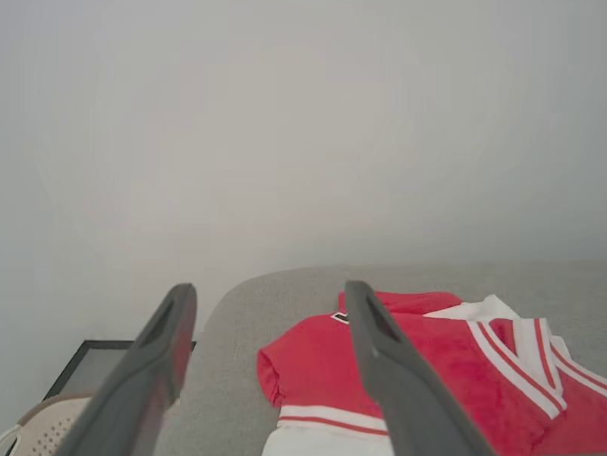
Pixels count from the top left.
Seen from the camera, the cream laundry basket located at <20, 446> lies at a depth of fifty-one centimetres.
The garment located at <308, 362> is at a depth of thirty centimetres.
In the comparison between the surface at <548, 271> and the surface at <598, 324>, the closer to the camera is the surface at <598, 324>.
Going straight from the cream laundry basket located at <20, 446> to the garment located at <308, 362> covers fifty-two centimetres.
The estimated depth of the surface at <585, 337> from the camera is thirty-two centimetres.
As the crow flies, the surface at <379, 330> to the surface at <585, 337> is thirty-three centimetres.
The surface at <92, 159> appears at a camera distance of fifty-six centimetres.
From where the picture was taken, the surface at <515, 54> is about forty-six centimetres away.
